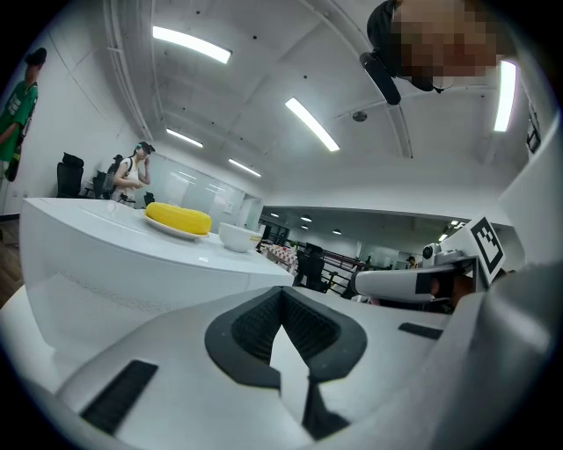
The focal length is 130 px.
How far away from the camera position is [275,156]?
452.7 cm

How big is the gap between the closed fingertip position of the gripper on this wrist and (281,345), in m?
0.38

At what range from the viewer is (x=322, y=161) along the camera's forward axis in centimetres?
379.9

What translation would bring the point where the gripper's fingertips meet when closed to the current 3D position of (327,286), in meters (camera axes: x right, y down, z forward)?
(0.748, 0.982, 1.864)

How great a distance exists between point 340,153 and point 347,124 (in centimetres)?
98.7

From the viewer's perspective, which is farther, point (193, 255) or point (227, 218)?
point (227, 218)

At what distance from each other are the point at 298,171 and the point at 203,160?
11.847 ft

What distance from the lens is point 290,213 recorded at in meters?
5.68

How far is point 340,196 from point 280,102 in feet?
8.55

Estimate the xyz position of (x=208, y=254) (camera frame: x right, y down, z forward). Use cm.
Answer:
(-11.8, 5.0, 19.6)

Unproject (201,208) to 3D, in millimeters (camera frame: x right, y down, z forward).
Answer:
(-2941, -546, 4506)

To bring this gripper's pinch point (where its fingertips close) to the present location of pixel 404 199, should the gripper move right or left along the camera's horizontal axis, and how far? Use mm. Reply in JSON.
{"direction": "right", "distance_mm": 2400}

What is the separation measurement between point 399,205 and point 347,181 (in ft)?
4.55

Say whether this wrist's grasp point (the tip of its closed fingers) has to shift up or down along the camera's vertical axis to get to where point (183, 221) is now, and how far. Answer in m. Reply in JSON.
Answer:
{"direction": "up", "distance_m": 0.056}

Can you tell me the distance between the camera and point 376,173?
99.71 inches

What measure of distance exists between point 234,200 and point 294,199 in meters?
2.50

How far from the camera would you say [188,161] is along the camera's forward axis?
4.05 m

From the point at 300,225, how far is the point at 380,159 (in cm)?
390.9

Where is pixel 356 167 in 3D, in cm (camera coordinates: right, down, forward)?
(189.6, -140.9, 293.2)

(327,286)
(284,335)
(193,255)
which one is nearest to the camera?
(193,255)

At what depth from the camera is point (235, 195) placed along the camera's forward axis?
17.204 feet

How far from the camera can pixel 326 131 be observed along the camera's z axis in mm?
1794

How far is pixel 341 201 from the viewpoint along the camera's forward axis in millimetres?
3105

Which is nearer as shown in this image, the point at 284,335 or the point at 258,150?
the point at 284,335

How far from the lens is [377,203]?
2434 mm

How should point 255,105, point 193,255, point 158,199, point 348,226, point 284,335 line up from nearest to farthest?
point 193,255 < point 284,335 < point 255,105 < point 158,199 < point 348,226

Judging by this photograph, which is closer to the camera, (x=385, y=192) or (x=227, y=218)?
(x=385, y=192)
